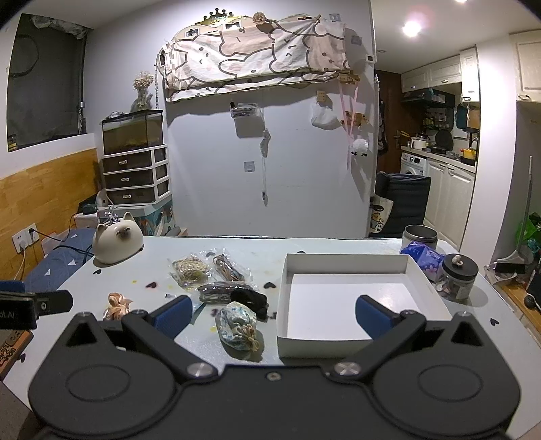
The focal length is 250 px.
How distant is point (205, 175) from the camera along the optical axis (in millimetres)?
1349

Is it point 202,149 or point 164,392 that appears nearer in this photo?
point 164,392

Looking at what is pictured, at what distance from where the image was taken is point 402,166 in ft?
9.71

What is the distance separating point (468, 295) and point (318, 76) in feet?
3.72

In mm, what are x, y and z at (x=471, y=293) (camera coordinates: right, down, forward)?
(493, 147, 481)

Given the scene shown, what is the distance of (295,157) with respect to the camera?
128.0 cm

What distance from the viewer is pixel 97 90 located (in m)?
1.11

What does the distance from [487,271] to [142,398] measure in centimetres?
209.2

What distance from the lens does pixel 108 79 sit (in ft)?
3.56

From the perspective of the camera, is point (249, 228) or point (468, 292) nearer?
point (468, 292)

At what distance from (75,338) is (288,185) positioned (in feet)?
4.35

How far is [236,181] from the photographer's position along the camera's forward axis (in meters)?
1.35

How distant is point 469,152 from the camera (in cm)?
160.4

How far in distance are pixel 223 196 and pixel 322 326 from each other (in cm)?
109.3

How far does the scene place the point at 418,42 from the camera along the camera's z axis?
147.1 cm

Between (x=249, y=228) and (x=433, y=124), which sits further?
(x=433, y=124)

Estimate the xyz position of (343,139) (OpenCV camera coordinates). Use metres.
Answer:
(0.350, -0.501, 1.215)
